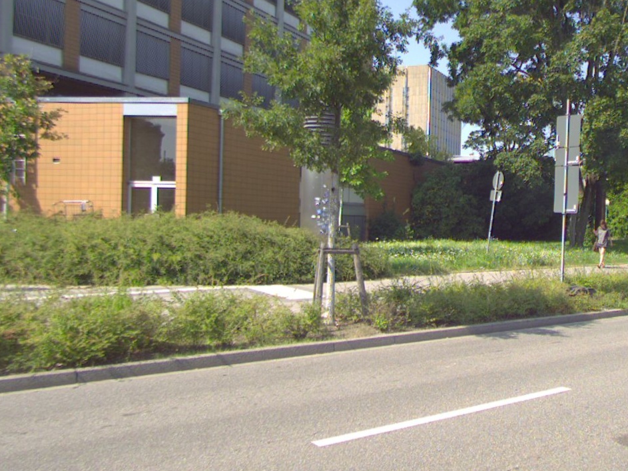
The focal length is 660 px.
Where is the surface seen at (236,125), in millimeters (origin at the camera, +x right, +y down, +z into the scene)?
(-1037, -1473, 9438)

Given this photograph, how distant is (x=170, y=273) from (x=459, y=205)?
77.3 feet

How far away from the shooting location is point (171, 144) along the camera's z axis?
83.6 ft

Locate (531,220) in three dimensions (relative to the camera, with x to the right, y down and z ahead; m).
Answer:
(13.13, -0.91, 38.57)

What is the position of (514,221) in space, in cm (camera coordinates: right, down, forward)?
(1249, -83, 3985)

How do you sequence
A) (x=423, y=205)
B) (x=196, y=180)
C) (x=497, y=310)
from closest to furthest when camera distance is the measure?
(x=497, y=310), (x=196, y=180), (x=423, y=205)

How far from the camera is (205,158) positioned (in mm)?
22932

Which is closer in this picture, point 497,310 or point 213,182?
point 497,310

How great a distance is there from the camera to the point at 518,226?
131 feet

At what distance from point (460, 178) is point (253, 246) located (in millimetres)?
22411

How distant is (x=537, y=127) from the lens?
27.3 metres

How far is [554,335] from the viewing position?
940 cm

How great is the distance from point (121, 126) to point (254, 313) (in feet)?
51.8

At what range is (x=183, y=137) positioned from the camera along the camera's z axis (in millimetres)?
22261

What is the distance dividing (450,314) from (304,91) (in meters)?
3.94

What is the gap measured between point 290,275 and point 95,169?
11.4m

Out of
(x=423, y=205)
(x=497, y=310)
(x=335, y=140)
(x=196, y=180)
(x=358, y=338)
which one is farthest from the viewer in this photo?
(x=423, y=205)

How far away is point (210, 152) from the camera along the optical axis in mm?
23079

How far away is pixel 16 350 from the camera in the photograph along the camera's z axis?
295 inches

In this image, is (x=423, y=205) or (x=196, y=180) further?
(x=423, y=205)

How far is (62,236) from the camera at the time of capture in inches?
579

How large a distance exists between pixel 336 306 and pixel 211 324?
85.7 inches

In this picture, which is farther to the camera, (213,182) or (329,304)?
(213,182)
